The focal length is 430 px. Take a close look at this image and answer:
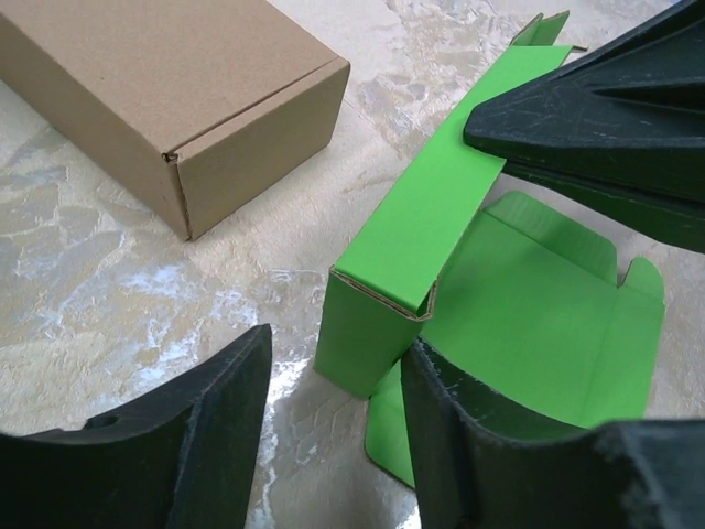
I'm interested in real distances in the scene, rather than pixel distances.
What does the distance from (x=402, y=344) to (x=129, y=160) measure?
0.124 metres

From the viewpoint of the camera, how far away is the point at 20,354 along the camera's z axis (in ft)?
0.489

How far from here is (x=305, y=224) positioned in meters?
0.201

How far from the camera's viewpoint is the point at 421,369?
10.5 cm

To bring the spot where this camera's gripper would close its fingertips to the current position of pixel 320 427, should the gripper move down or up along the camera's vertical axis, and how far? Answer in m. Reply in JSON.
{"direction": "down", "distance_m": 0.035}

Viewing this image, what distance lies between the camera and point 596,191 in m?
0.123

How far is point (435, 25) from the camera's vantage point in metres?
0.305

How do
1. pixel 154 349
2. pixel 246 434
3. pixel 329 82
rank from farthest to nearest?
pixel 329 82 > pixel 154 349 > pixel 246 434

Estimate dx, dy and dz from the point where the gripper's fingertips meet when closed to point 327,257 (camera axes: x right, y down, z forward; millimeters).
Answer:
(-6, -29, 47)

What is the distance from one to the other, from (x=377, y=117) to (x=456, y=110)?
11.5cm

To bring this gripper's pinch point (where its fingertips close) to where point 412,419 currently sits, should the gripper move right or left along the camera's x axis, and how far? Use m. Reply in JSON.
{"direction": "right", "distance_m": 0.023}

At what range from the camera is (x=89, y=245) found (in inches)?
6.81

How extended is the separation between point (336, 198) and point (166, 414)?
0.150m

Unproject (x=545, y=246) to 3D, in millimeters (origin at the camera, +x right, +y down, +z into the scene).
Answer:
(99, -11, 227)

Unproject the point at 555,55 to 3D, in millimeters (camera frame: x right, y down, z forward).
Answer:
(70, -76, 152)

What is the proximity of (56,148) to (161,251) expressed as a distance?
72 millimetres

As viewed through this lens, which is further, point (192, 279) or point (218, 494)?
point (192, 279)

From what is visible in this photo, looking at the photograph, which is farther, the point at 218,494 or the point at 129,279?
the point at 129,279

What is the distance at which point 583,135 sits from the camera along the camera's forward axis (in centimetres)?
11.4

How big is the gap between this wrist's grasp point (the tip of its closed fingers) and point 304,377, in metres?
0.030

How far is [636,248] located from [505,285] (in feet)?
0.319

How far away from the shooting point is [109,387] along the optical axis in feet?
0.494

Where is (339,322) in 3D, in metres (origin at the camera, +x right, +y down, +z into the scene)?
(-0.006, 0.015, 0.121)

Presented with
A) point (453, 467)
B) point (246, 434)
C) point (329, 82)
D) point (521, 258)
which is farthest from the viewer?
point (521, 258)

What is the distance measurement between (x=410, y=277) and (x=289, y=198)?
0.391 feet

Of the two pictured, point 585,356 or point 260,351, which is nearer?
point 260,351

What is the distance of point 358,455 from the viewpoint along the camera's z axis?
6.24 inches
